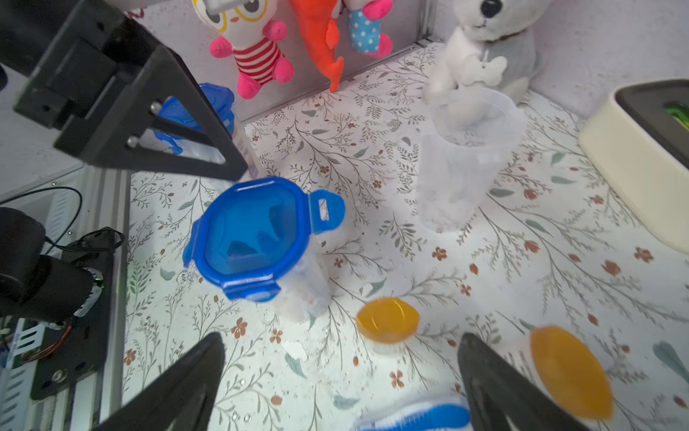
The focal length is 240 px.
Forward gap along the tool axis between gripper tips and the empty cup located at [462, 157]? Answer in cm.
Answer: 13.5cm more.
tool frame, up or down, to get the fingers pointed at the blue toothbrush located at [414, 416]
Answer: In the tool frame, pointing straight at the blue toothbrush located at [414, 416] requires the gripper to move down.
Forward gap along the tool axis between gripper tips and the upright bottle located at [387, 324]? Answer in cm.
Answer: 4.4cm more.
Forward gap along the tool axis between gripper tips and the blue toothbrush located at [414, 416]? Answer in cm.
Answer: 4.9cm more.
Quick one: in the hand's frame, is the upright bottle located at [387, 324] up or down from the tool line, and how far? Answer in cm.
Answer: For the arm to point straight at the upright bottle located at [387, 324], its up/down shift in the gripper's own frame is 4.0cm down.
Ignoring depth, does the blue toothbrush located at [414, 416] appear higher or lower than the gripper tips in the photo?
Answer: The blue toothbrush located at [414, 416] is lower in the photo.
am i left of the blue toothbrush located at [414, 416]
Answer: yes
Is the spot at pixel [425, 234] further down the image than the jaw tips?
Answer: No.
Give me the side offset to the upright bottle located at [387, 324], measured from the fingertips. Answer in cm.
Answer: 2.8cm to the right, approximately.
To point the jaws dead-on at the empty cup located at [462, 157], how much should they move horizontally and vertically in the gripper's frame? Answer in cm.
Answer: In the tool frame, pointing the fingers straight at the empty cup located at [462, 157] calls for a shift of 9.9cm to the right and 3.6cm up.
